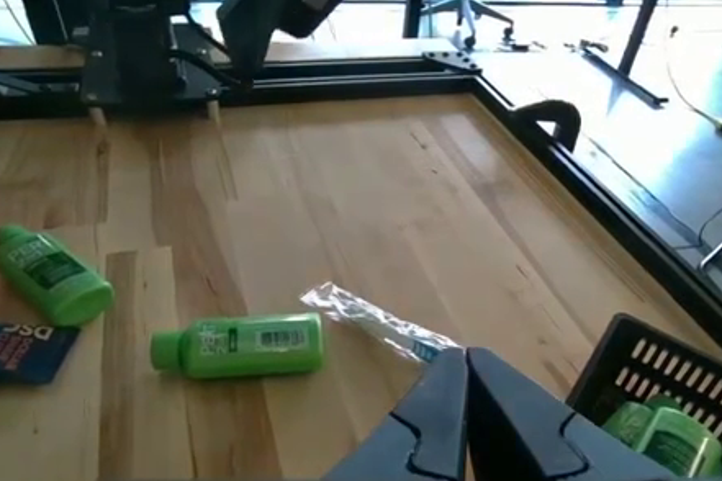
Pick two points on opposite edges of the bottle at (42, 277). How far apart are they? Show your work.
Actual span ≈ 3.8 cm
Opposite edges: (24, 298), (67, 251)
Span in pixels = √((67 - 24)² + (298 - 251)²) = 64 px
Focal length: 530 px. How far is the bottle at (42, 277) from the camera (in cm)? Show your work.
Distance = focal length · actual span / span in pixels = 530 · 3.8 / 64 = 31.5 cm
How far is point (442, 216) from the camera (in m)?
0.47
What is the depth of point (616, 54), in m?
3.32
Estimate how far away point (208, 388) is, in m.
0.31
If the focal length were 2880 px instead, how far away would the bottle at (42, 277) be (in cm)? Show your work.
Distance = focal length · actual span / span in pixels = 2880 · 3.8 / 64 = 171.0 cm
